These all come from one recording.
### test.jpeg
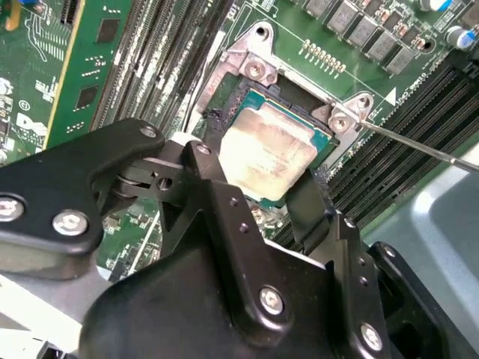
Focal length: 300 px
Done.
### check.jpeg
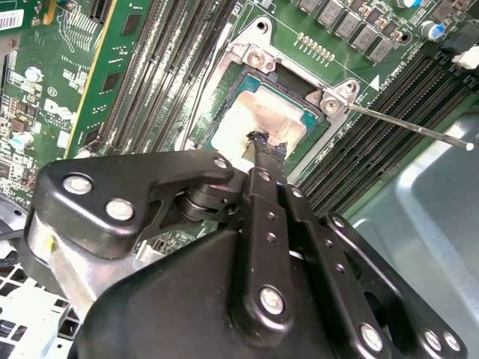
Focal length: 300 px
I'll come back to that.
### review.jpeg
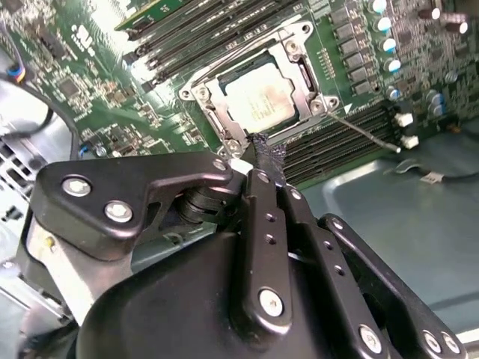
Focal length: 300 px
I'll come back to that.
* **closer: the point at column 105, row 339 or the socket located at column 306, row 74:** The point at column 105, row 339.
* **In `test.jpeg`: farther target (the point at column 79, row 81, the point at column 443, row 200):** The point at column 443, row 200.
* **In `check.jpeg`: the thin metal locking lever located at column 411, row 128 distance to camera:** 115mm.
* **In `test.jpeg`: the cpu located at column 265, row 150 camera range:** 139mm.
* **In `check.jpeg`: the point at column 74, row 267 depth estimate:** 63mm.
